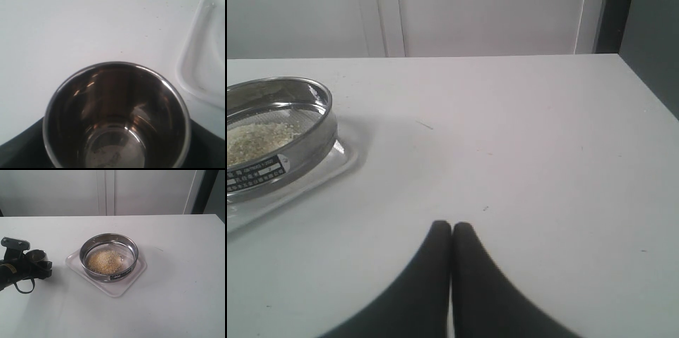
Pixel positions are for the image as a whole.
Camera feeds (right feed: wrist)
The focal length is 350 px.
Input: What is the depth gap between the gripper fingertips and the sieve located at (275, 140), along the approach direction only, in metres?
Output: About 0.342 metres along the axis.
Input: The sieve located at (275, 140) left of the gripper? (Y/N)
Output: Y
